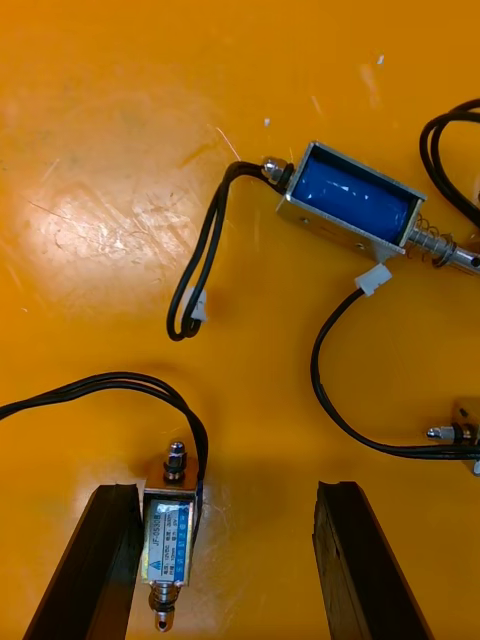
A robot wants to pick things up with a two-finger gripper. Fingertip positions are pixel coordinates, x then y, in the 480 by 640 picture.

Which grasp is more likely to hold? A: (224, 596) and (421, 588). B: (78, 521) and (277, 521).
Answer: B

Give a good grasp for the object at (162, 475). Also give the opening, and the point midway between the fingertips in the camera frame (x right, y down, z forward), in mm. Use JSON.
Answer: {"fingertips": [[117, 525], [235, 531]], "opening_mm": 35, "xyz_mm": [-16, 64, 114]}

